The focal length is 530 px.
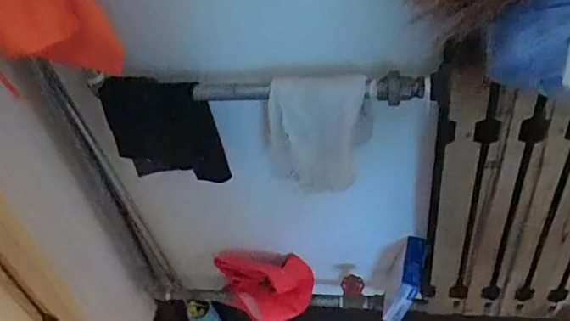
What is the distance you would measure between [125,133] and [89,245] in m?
0.345

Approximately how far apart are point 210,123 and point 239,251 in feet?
1.347

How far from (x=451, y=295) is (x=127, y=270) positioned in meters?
0.708

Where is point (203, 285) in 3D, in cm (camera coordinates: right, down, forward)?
(-19.7, 30.2, 127.0)

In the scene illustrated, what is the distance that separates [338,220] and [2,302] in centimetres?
75.6

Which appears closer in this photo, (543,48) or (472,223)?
(543,48)

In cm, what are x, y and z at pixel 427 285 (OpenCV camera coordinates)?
(28.5, 25.0, 105.2)

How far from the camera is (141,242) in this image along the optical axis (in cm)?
117.3

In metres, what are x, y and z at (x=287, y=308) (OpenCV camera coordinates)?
(0.004, 0.312, 1.111)

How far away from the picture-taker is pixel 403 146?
0.828 metres

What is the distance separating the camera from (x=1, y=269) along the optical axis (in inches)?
42.47

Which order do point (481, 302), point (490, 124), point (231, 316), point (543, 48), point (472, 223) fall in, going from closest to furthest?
1. point (543, 48)
2. point (490, 124)
3. point (472, 223)
4. point (481, 302)
5. point (231, 316)

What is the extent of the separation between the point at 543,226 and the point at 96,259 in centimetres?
88.7

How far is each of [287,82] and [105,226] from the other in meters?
0.560

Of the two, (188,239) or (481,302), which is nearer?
(481,302)

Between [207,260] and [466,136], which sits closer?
[466,136]

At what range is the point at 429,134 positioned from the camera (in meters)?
0.807

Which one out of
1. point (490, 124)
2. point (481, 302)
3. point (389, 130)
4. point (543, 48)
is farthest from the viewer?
point (481, 302)

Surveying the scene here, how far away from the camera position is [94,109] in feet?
3.128

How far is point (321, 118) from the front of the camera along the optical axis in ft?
2.598

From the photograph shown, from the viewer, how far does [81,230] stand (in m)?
1.076

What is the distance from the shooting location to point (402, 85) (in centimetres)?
76.0
